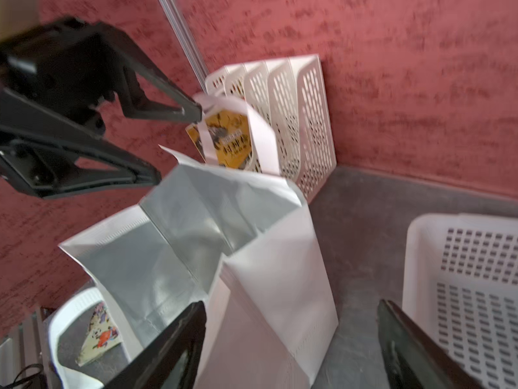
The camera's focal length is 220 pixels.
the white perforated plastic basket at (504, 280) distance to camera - 31 centimetres
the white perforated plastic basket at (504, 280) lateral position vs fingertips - Right 31 centimetres
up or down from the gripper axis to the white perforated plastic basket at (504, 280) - Down
